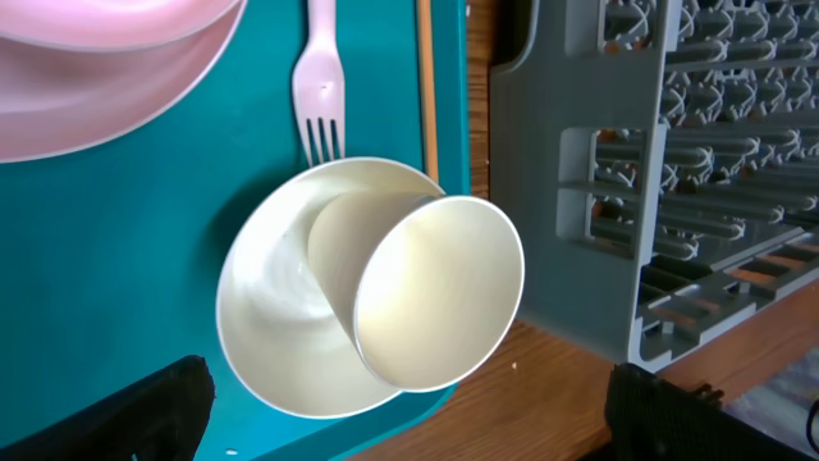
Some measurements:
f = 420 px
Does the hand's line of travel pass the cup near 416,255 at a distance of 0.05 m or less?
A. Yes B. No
A
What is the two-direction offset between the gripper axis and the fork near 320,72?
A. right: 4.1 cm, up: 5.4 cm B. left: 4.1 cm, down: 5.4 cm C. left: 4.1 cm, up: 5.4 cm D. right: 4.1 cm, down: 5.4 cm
C
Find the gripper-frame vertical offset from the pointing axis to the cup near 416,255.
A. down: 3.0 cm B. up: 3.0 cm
A
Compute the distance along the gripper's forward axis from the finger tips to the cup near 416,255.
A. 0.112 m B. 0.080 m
A
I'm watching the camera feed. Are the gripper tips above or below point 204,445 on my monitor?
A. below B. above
B
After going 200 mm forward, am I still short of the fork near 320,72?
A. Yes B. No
B
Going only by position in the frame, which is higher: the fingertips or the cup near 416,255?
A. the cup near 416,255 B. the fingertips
A
